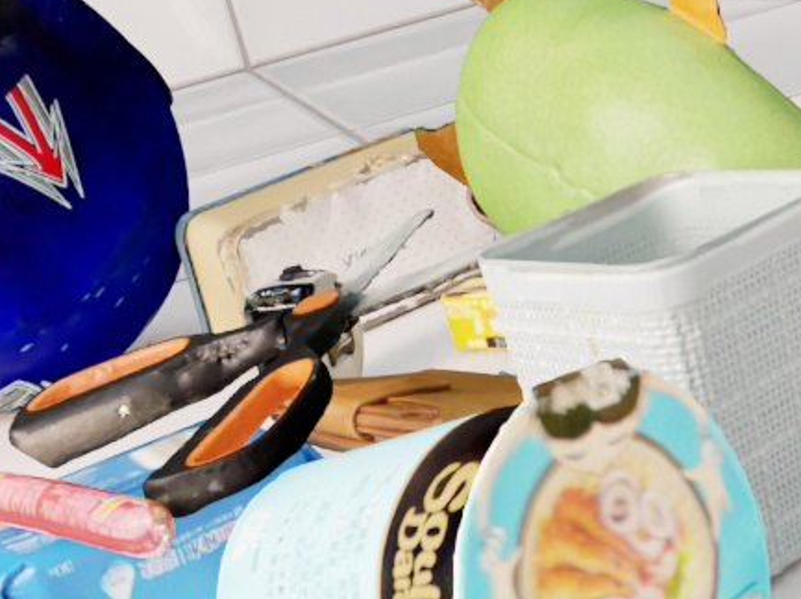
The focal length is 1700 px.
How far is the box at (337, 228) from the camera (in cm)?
93.0
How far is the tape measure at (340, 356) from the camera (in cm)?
79.9
